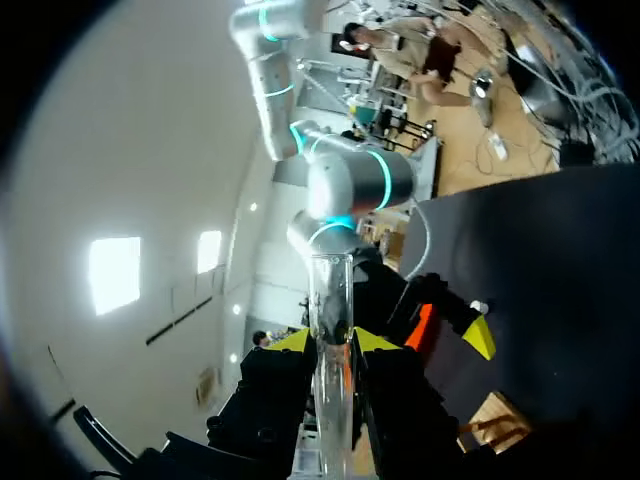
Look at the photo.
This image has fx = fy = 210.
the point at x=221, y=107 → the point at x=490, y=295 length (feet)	10.3
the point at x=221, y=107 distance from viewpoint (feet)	6.7
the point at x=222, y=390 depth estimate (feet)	12.2
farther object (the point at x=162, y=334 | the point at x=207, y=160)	point at x=207, y=160
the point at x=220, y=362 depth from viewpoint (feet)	12.3
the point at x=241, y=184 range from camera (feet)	11.7
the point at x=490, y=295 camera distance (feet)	0.8
